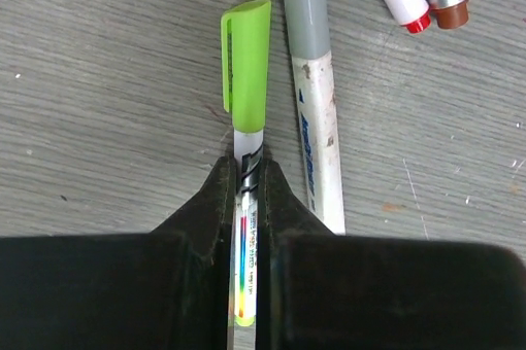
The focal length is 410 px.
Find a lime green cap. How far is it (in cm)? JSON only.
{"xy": [245, 23], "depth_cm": 11.5}
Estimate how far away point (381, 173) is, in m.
0.155
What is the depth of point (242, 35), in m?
0.116
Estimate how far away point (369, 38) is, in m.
0.131
